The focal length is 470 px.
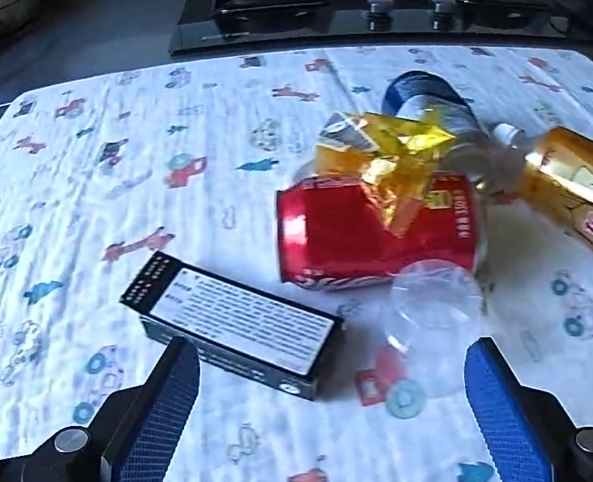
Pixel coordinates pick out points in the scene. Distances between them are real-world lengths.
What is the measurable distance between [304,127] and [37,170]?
25.6 cm

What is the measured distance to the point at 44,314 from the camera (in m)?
0.28

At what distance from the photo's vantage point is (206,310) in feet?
0.83

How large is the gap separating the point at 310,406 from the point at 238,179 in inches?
7.69

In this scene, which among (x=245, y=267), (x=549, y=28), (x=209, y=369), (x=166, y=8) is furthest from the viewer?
(x=166, y=8)

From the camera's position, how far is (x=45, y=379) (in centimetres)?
24.3

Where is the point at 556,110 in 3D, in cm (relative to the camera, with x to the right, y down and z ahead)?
(27.2, -13.7, 43.0)

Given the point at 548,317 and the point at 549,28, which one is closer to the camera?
the point at 548,317

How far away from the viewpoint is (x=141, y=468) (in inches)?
3.15

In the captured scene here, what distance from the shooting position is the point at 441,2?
25.59 inches

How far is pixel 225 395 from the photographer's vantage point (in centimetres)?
23.5

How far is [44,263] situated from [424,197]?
0.26 m

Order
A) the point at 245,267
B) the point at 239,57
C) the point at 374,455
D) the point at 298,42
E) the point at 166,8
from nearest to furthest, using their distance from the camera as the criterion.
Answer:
the point at 374,455 → the point at 245,267 → the point at 239,57 → the point at 298,42 → the point at 166,8

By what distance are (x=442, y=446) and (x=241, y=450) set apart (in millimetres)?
97

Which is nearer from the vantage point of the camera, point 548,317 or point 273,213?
point 548,317

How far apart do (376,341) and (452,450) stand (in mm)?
74

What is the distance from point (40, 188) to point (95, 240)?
0.353 feet

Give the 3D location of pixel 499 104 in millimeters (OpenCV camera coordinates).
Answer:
(204, -138, 436)

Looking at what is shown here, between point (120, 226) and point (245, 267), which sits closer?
point (245, 267)

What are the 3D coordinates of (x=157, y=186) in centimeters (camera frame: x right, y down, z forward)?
(-11.1, -4.2, 36.5)

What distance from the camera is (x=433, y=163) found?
8.77 inches

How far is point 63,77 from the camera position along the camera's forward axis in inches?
22.70

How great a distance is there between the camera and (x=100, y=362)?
0.827 feet
